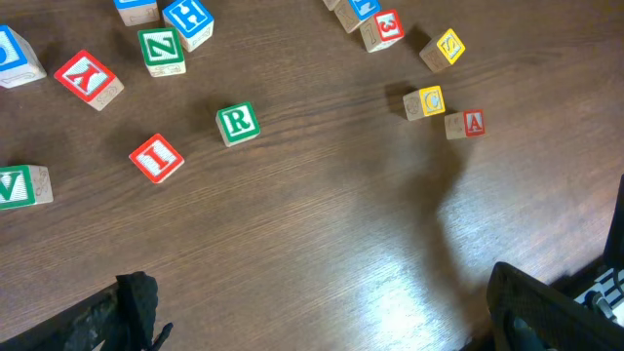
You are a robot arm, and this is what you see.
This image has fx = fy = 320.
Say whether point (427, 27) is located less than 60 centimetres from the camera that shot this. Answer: Yes
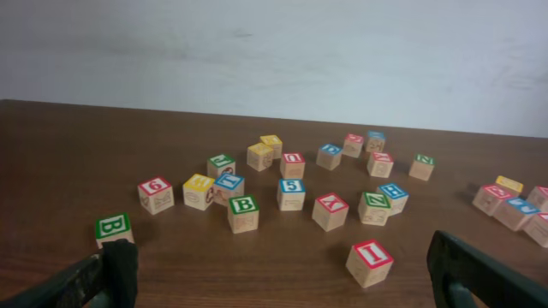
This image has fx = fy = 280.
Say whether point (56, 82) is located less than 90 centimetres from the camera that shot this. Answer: Yes
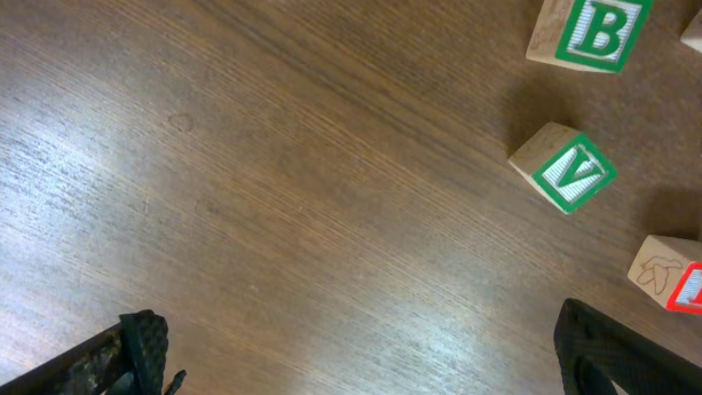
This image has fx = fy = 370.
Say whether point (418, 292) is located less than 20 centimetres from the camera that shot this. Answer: No
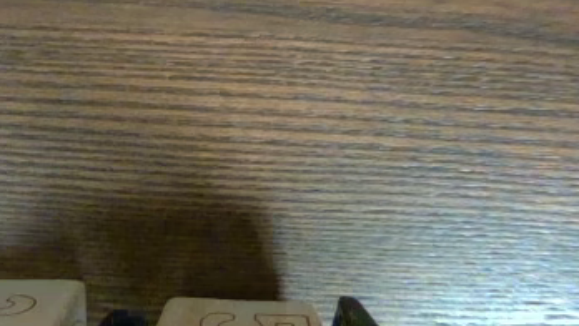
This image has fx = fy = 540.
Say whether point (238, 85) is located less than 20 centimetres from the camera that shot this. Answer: Yes
